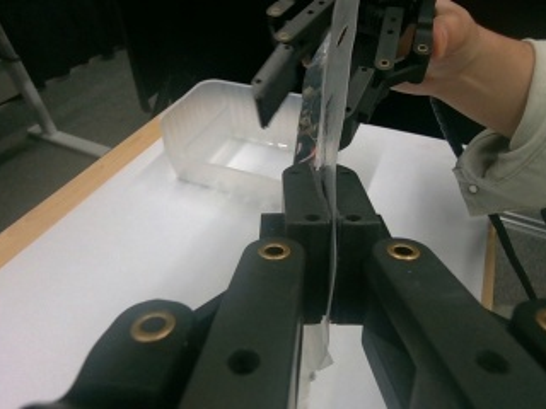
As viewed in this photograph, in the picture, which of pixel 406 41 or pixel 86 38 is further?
pixel 86 38

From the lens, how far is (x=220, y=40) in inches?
49.89

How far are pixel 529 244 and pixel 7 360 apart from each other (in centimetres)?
147.8

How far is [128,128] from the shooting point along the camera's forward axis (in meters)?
1.887

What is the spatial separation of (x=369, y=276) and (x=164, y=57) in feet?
4.988

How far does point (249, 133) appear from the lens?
1.981 feet

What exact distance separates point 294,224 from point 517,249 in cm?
146.0

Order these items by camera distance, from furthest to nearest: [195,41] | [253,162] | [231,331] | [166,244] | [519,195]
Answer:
[195,41], [253,162], [166,244], [519,195], [231,331]

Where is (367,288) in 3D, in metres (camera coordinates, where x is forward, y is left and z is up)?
(0.082, -0.021, -0.019)

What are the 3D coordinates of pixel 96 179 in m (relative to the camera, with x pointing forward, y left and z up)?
(0.557, 0.259, 0.036)

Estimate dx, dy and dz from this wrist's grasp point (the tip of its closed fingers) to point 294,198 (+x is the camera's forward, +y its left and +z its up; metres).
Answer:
(-0.009, 0.005, -0.003)

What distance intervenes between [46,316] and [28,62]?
88.05 inches

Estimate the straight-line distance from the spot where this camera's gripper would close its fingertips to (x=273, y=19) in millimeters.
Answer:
152

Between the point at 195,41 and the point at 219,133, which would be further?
the point at 195,41

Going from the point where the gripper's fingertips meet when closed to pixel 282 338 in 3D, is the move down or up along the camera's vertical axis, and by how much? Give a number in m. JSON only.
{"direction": "down", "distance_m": 0.025}

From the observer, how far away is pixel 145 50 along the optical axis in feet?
4.576

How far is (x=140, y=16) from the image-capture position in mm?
1315

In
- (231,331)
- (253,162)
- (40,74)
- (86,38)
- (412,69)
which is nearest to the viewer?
(231,331)

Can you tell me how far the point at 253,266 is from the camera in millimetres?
74

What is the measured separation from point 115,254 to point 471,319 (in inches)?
17.69

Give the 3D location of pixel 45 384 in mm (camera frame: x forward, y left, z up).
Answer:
(341, 204, -162)

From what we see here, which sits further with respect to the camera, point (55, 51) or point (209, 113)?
point (55, 51)

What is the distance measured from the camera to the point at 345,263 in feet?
0.285

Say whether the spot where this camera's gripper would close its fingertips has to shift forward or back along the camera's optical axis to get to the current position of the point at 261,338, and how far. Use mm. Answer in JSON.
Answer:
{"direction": "back", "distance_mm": 52}

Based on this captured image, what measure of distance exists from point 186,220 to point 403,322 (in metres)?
0.442

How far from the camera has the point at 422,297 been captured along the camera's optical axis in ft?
0.206

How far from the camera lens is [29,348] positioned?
14.44 inches
